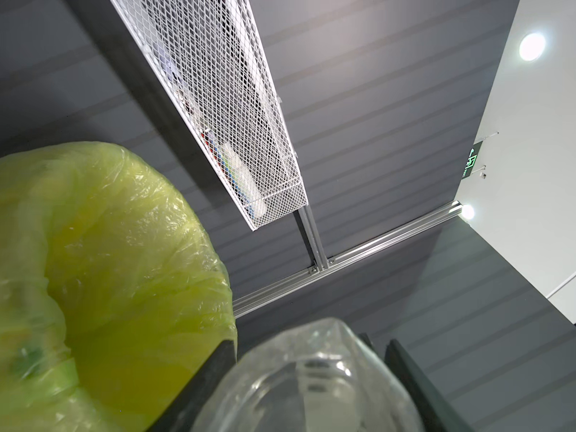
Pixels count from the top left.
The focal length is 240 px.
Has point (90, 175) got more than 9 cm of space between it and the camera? yes
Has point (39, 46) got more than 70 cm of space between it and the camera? no
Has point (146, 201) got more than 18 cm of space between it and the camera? yes
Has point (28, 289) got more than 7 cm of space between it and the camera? yes
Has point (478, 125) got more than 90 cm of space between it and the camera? no
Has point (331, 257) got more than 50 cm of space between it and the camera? yes
